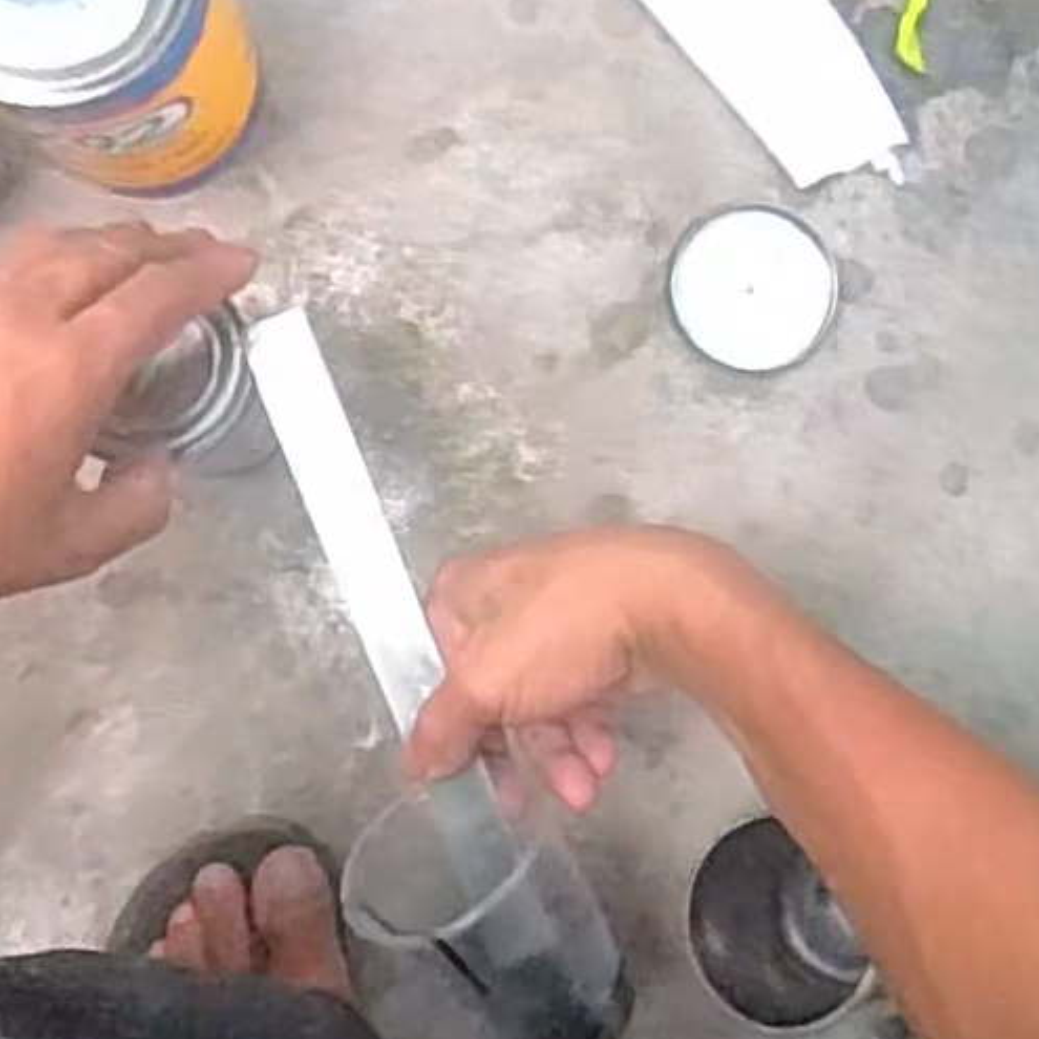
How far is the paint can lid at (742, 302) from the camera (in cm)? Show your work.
Edges: (666, 290), (840, 290)
Physical span ~ 8.1 cm
Span in pixels = 840 - 666 = 174 px
Focal length ~ 1340 px
Depth = focal length * physical span / span in pixels = 1340 * 8.1 / 174 = 62.4 cm
